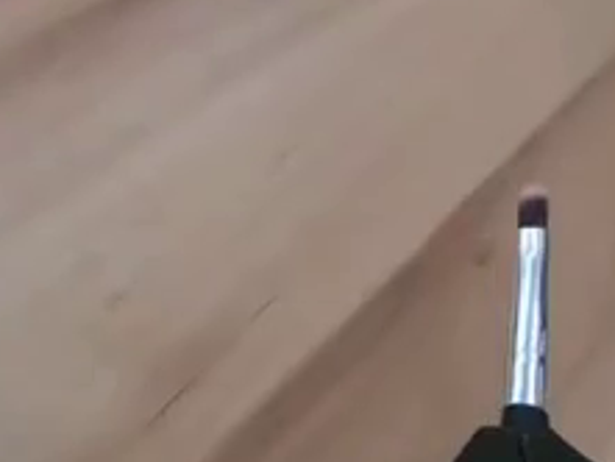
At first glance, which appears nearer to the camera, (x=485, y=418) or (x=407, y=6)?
(x=485, y=418)

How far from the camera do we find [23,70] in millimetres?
165

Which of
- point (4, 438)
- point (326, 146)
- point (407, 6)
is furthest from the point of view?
point (407, 6)

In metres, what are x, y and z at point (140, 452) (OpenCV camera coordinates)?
(-0.022, 0.030, 0.123)

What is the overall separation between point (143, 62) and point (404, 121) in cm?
5.0

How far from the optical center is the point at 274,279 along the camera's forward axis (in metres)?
0.147

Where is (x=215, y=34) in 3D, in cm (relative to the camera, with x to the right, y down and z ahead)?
(-1.7, -3.7, 18.2)

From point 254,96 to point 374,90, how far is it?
2.5 centimetres

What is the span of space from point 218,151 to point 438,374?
0.055m

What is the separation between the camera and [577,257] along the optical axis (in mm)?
165

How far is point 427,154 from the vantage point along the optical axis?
0.174m

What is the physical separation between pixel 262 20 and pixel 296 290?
67mm

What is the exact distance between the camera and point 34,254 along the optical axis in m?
0.141

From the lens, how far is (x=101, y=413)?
12.6 cm

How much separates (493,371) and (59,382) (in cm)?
6.6

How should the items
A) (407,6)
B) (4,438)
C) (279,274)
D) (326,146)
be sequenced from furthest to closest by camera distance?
(407,6) > (326,146) > (279,274) > (4,438)

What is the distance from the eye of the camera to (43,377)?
0.128 meters

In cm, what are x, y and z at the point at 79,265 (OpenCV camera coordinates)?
(-3.3, 0.6, 14.1)

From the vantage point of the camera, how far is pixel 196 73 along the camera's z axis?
173mm

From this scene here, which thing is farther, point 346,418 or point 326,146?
point 326,146

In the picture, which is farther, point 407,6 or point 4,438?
point 407,6

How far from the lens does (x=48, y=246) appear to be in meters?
0.142

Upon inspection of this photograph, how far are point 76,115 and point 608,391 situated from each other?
101 millimetres
